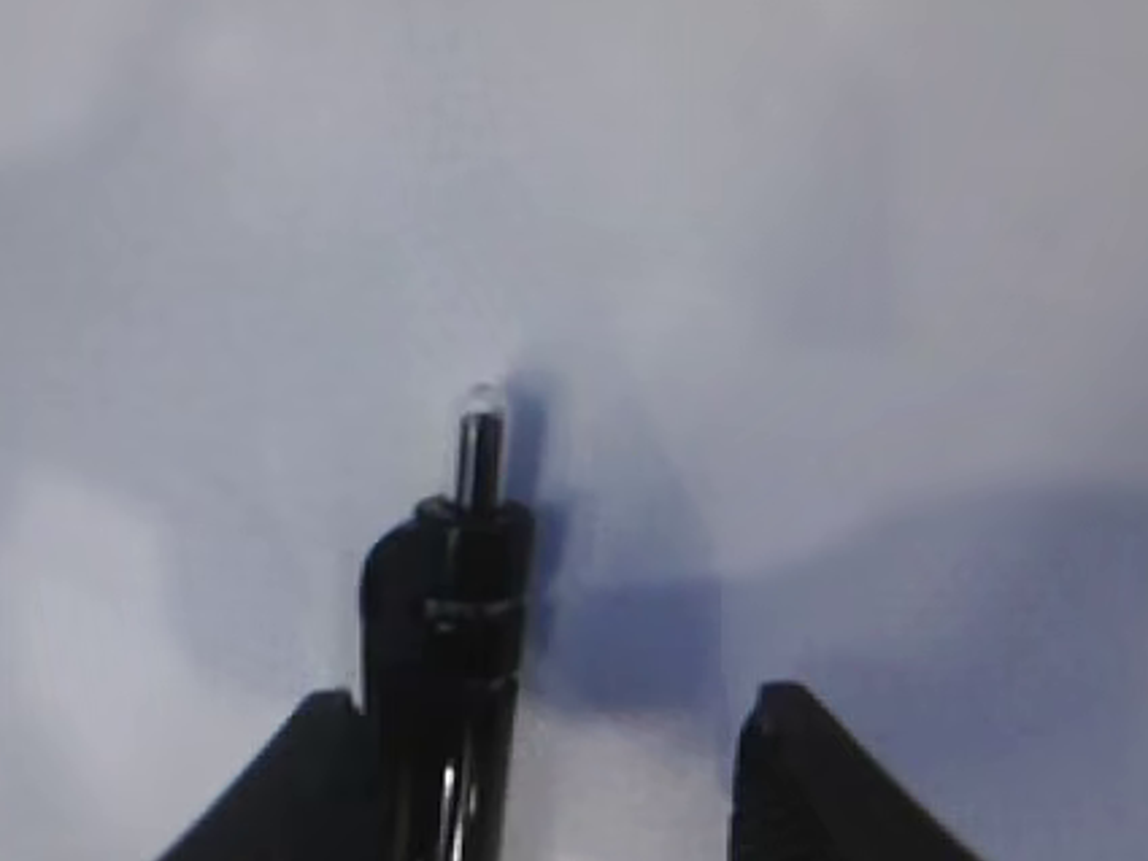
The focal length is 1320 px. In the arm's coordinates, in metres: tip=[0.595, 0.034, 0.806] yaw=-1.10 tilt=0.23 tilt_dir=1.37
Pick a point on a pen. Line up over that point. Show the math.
Pen: at (441, 851)
Where the gripper would land: (560, 676)
Gap right in the image ≈ -0.009 m
Gap up in the image ≈ -0.014 m
Image right, in the arm's axes = (cos(yaw), sin(yaw)) = (cos(-1.10), sin(-1.10)) = (0.454, -0.891)
Image up, in the arm's axes = (-sin(yaw), cos(yaw)) = (0.891, 0.454)
Move = gap right × image right + gap up × image up = -0.009 × (0.454, -0.891) + (-0.014) × (0.891, 0.454) = (-0.017, 0.002) m
Goal = tip + move = (0.595, 0.034) + (-0.017, 0.002) = (0.578, 0.036) m
Length of the move = √((-0.017)² + 0.002²) = 0.017 m
Lined up to begin with (within 0.02 m)? 0.017 < 0.02, so yes
